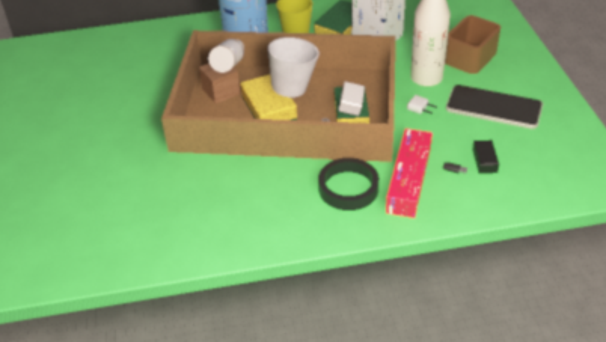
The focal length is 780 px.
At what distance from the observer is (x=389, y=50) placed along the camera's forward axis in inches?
56.80

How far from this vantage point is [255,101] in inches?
53.62

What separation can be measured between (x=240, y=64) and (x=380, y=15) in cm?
28.2

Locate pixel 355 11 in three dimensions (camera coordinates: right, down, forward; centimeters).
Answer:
(10.0, -30.9, 150.3)

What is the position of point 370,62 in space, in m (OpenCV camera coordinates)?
(0.126, -0.205, 1.466)

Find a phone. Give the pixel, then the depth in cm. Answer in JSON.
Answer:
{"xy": [495, 106], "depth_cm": 137.9}

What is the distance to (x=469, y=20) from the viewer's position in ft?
4.917

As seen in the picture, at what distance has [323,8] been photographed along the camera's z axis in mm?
1643

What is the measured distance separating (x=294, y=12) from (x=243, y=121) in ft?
1.060

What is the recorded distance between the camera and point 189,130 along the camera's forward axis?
1290 millimetres

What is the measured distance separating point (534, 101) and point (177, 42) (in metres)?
0.702

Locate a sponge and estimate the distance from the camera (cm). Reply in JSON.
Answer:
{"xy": [267, 100], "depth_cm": 136.4}

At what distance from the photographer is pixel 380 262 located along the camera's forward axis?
1.920 meters

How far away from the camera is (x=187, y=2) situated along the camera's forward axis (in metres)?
1.815

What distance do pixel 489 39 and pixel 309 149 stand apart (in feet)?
1.365

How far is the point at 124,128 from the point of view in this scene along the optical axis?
137.9cm

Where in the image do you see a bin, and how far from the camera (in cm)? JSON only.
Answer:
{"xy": [474, 35], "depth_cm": 151.8}
